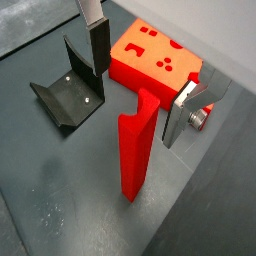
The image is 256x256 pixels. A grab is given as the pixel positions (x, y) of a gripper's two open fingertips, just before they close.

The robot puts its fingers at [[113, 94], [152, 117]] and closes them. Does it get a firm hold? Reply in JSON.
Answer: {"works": false, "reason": "finger_hits_object"}

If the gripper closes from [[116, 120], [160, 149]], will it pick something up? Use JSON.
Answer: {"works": true}

